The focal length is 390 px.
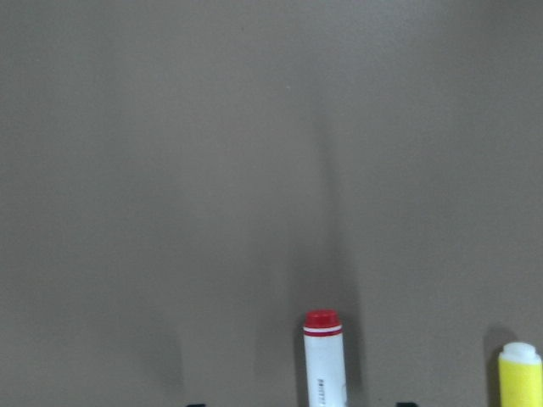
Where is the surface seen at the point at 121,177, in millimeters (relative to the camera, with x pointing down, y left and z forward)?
(-12, 68, 178)

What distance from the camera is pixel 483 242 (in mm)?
172

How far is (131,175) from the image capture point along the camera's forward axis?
0.18m

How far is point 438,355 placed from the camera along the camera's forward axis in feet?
0.55

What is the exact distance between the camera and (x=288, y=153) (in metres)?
0.18

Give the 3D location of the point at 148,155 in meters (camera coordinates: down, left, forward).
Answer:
(-0.022, 0.056, 0.178)

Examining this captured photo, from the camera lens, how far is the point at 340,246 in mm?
173

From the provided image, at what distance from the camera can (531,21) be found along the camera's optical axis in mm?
181

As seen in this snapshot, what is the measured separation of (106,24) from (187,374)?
16.4cm

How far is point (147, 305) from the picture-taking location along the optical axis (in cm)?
17.2

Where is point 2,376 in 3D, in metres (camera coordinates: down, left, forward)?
(0.075, 0.117, 0.170)

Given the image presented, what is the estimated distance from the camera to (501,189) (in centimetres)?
17.4

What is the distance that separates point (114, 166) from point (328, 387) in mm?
131

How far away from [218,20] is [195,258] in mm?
110

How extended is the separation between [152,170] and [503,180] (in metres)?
0.16

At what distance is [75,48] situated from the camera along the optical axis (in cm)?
18.4

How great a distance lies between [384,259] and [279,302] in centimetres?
5.0

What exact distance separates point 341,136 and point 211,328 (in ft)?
0.34
